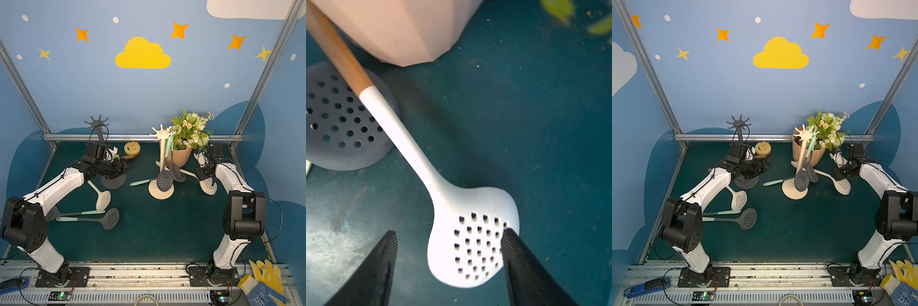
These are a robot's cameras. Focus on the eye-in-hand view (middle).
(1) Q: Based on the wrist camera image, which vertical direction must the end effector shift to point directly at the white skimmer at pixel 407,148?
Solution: Up
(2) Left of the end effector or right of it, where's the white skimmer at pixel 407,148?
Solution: Left
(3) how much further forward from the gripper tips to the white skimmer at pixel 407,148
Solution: 5.9 centimeters
